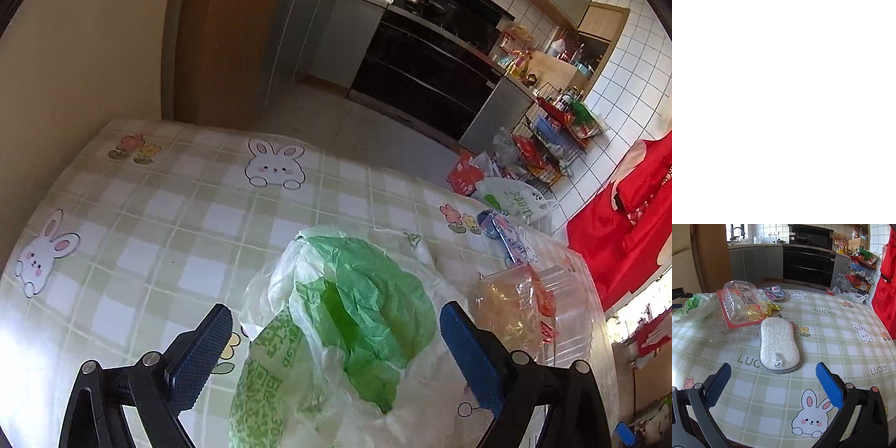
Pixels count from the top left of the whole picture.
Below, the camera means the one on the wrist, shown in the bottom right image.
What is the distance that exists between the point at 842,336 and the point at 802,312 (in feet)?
0.527

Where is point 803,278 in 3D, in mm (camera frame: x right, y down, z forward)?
(386, -1057, 1734)

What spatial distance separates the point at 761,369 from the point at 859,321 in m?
0.405

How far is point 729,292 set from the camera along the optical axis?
0.218 m

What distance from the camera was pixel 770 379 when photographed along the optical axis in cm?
19.7

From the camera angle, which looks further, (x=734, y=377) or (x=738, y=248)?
(x=738, y=248)

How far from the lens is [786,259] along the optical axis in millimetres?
1526

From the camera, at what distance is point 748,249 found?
1.009m

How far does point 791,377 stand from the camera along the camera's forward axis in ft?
0.665

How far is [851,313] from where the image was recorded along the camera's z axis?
38.5 centimetres

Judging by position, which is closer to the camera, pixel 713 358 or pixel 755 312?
pixel 713 358

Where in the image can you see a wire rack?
(861,274)

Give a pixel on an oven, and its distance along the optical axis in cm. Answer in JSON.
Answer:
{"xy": [808, 265], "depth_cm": 152.1}

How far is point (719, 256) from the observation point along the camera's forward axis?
584 mm

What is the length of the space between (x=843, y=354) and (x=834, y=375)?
0.192m

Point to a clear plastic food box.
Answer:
[741,303]

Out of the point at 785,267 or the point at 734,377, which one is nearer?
the point at 734,377

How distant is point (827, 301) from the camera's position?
437 mm

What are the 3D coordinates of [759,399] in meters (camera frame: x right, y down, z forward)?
(-0.042, 0.118, 0.166)

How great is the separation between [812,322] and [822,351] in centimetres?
11.1
